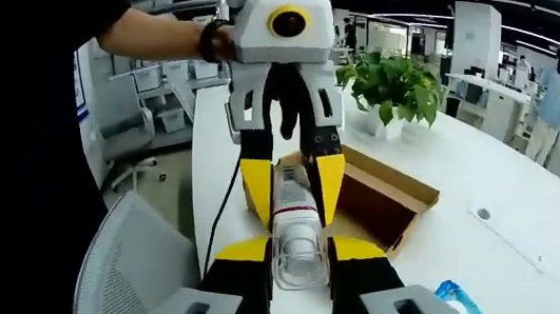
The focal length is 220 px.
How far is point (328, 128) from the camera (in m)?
0.161
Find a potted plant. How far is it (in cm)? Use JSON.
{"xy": [389, 86], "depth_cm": 62.3}
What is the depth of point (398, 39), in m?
5.255
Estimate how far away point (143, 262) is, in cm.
21.7
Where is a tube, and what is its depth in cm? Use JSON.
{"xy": [297, 234], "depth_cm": 10.9}
